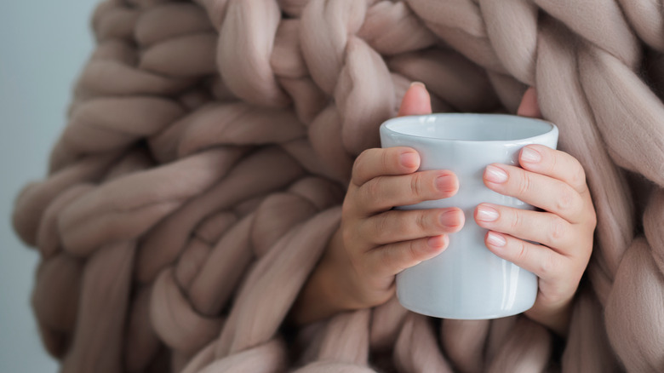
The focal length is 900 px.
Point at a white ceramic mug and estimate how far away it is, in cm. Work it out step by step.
Pixel: (467, 249)
Edges: (467, 115), (467, 318)
Apparent size = 318 - 115 = 203 px
Real size ~ 10.4 cm
Distance = focal length * real size / apparent size = 900 * 10.4 / 203 = 46.1 cm
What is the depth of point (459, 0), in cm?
52.6
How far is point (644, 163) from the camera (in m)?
0.457
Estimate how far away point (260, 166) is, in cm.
62.7
